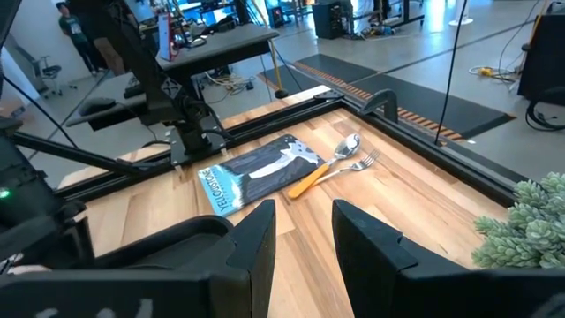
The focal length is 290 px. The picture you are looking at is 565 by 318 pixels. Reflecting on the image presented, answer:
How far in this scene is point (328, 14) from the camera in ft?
13.881

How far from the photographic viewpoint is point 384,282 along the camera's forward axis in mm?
69

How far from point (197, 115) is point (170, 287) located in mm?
597

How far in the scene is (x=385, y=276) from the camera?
6.8 centimetres

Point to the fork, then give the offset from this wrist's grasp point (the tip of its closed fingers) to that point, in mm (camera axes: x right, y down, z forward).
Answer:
[364,161], offset (138, -17, 396)

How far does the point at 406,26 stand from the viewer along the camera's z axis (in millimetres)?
4147

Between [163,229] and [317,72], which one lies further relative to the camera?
[317,72]

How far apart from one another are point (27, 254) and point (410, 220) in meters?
0.434

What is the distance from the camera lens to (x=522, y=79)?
1.900m

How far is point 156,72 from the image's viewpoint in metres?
0.514

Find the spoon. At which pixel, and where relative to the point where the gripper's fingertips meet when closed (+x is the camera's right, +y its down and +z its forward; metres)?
[350,144], offset (0.118, -0.048, 0.417)

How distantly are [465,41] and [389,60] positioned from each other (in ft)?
2.821

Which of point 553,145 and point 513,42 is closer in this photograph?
point 553,145

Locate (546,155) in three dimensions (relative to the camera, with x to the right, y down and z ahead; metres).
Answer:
(1.429, -0.030, 1.514)

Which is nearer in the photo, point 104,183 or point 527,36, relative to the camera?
point 104,183

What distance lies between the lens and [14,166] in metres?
0.312

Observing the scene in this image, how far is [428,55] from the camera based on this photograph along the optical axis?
3075 mm

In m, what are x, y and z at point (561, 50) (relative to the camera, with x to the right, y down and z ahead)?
(1.634, -0.636, 1.647)

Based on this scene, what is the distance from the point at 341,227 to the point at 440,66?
3.234 m
